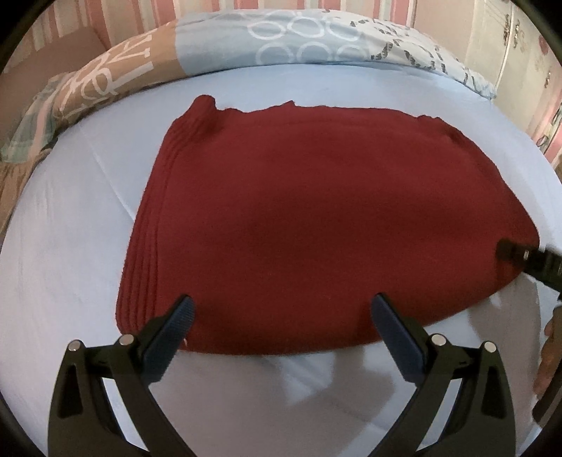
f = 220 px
Q: How far off is pixel column 268, row 87 from pixel column 158, row 169, in inches?
A: approximately 11.4 inches
Q: How far away does pixel column 239, row 236 sit from the point where this was shot, in inches?
A: approximately 5.1 inches
Q: I'm trying to figure out if pixel column 347, row 102 or pixel column 158, row 169 is closer to the camera. Which?
A: pixel column 158, row 169
Q: Could you estimate how far pixel column 154, row 241 is from the camera, in inches?
A: approximately 5.2 inches
Q: Could you tell me how far apart pixel column 154, row 241 and pixel column 415, row 243 really are, in inches?
A: approximately 7.1 inches
Q: Guess how far pixel column 268, row 87 is from the lens. (in inches)
A: approximately 13.3 inches
Q: Depth estimate for pixel column 371, row 341, please. (in inches)
A: approximately 4.7 inches
